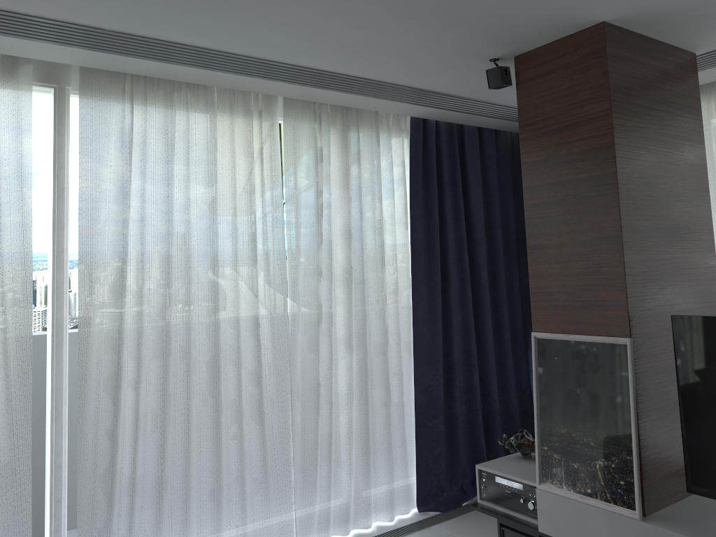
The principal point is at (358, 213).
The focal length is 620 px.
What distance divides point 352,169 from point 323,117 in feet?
1.24

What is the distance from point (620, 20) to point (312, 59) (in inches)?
55.0

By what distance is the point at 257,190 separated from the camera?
3499 millimetres

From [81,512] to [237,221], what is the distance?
1558mm

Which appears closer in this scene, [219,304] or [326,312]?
[219,304]

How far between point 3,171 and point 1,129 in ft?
0.65

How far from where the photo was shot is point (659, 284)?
106 inches

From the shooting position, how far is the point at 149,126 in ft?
10.5

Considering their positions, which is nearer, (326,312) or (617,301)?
(617,301)

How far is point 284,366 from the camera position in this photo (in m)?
3.47

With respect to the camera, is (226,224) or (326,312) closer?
(226,224)

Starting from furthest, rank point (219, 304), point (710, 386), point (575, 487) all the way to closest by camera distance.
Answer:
point (219, 304) → point (575, 487) → point (710, 386)

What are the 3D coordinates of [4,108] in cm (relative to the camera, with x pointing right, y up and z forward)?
(-164, 49, 286)

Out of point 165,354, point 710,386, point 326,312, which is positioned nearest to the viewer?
point 710,386

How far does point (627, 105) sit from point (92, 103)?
250cm

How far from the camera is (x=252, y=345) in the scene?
11.0 ft

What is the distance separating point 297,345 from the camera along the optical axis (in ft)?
11.6

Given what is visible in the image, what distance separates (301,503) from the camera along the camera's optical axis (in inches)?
136

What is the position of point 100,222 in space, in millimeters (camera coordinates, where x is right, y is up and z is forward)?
(-1247, -42, 2990)

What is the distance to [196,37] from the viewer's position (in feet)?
8.74

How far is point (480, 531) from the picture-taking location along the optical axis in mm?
3581

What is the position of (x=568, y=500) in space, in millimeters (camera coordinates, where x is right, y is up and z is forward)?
(912, -1245, 2680)

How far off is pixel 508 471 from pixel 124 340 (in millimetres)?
1997
